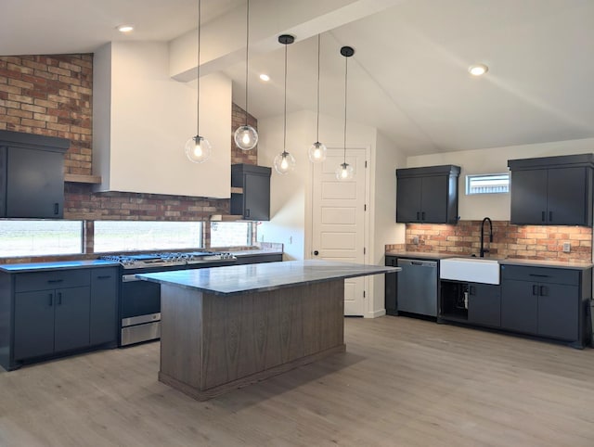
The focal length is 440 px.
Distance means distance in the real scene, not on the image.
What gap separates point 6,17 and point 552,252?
6.26 meters

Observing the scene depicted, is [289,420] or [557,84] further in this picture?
[557,84]

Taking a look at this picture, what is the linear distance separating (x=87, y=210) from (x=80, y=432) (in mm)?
2747

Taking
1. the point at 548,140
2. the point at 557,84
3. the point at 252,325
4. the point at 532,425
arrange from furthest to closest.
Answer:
the point at 548,140, the point at 557,84, the point at 252,325, the point at 532,425

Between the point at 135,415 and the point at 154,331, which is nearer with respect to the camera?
the point at 135,415

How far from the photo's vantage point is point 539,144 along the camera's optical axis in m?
5.71

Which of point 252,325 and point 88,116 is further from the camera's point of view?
point 88,116

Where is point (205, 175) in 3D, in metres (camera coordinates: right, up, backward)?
(-1.17, 0.61, -5.64)

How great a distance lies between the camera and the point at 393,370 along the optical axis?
408 centimetres

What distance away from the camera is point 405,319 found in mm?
6227

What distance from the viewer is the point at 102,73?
4.83 meters

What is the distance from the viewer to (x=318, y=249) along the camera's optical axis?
20.5 feet

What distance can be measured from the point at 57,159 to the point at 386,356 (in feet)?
12.5

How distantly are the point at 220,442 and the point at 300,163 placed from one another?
13.7 ft

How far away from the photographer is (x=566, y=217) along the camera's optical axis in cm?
519

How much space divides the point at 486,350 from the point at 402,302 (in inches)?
65.3

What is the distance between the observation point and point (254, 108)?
6.56 m

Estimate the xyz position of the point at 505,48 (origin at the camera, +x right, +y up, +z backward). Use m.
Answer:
(1.94, 1.63, -4.11)

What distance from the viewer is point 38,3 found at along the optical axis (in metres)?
3.36

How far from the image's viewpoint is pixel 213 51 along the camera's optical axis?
4496 millimetres

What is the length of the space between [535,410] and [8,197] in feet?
15.6

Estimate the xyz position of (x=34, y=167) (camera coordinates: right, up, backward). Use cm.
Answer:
(-248, 53, -416)

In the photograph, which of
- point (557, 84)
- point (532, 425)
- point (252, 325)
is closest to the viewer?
point (532, 425)
